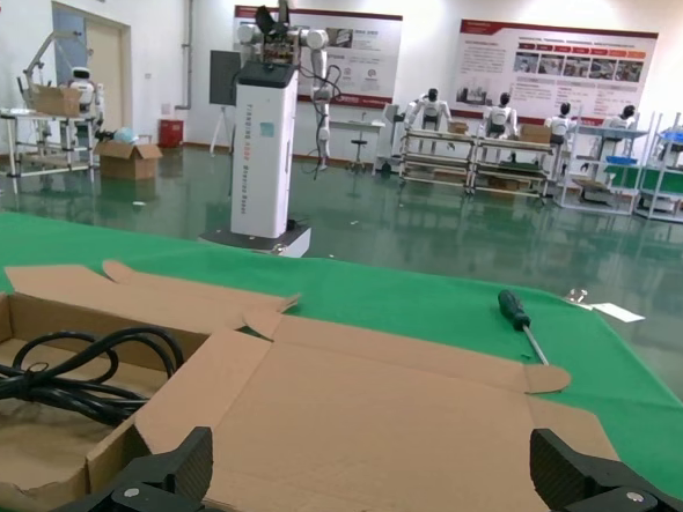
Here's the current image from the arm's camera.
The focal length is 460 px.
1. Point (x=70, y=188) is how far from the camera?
~14.3 feet
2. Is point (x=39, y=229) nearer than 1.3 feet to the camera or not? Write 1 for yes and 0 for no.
0
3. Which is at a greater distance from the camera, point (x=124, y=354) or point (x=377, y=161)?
point (x=377, y=161)
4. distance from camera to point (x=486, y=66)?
~20.4 feet
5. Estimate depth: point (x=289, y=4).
~8.4 feet
